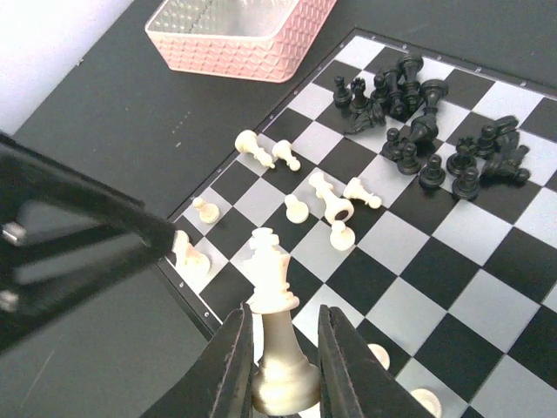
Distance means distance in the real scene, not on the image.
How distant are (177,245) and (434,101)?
8.16 inches

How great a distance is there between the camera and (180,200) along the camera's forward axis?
304 mm

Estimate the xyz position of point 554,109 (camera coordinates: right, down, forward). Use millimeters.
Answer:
(182, -65, 219)

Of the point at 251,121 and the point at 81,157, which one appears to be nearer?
the point at 251,121

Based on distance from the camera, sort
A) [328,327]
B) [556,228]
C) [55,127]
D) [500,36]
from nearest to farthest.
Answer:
[328,327] < [556,228] < [500,36] < [55,127]

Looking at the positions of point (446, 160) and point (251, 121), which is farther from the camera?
point (251, 121)

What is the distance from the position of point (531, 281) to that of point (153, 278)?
0.831 ft

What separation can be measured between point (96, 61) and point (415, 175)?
1.525ft

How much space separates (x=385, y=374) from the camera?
59 mm

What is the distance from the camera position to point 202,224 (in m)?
0.27

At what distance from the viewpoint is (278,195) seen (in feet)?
0.84

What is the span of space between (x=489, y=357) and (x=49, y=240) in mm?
222

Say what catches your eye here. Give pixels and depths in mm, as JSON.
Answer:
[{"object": "cream-white king", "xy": [277, 349], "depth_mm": 86}]

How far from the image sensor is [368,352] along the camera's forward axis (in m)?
0.07

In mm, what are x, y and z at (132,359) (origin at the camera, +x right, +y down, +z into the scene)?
(-104, 109, 248)

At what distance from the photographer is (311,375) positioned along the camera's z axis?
85 millimetres

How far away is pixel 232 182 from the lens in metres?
0.28

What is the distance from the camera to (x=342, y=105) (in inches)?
10.83
